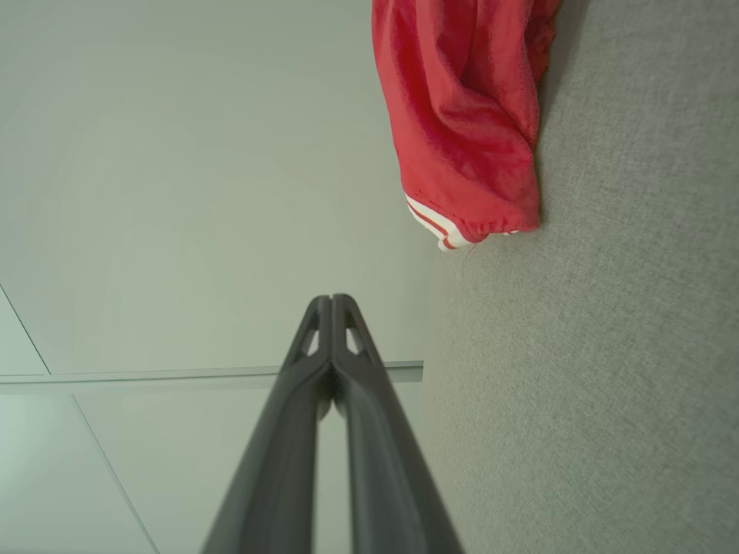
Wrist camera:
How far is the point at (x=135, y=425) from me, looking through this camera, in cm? approximately 62.2 cm
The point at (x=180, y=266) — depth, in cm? approximately 49.1 cm
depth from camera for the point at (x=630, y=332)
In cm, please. approximately 16.4 cm
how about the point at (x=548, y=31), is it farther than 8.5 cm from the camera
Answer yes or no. yes
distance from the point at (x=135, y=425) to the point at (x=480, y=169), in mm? approximately 702 mm
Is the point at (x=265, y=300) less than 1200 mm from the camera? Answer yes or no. yes
